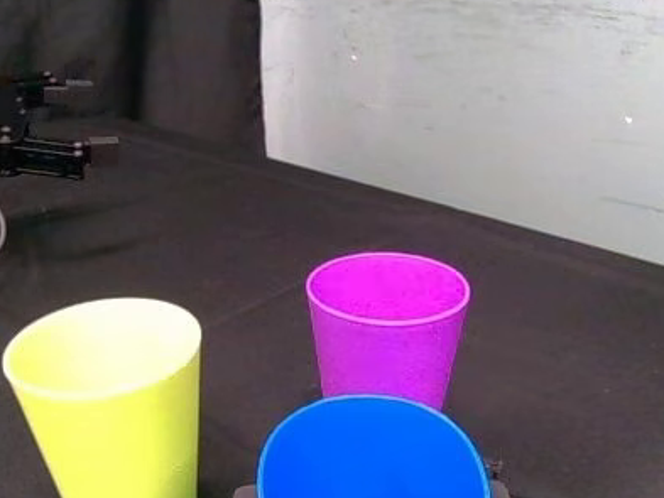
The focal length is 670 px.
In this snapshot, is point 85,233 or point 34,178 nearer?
point 85,233

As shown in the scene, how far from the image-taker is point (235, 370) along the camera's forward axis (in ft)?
1.149

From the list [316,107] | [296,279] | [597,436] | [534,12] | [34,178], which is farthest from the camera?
[316,107]

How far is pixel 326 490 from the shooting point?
0.183 m

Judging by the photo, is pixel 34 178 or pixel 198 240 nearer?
pixel 198 240

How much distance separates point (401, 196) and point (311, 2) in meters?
0.500

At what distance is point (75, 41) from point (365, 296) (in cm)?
73.1

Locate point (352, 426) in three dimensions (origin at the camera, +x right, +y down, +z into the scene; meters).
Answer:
(0.006, 0.049, 0.179)

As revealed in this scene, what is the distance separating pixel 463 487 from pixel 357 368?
8.6 cm

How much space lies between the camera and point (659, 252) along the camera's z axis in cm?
72.7

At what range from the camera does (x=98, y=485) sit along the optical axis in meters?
0.206

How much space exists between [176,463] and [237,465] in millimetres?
65

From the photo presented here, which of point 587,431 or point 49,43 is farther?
point 49,43

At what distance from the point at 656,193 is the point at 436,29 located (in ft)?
1.099

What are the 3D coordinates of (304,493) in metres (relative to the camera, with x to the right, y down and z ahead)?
(-0.008, 0.068, 0.180)

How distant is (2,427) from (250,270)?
20.1 cm

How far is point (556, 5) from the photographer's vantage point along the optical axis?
743mm

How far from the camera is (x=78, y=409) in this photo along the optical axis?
18.9 centimetres

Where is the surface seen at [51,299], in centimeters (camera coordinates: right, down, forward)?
(-18.0, 3.3, 42.4)

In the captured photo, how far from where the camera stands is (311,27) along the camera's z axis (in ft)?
3.307

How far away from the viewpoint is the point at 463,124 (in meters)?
0.863

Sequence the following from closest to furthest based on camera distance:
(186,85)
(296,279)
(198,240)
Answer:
(296,279) → (198,240) → (186,85)

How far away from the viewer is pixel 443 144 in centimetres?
89.4
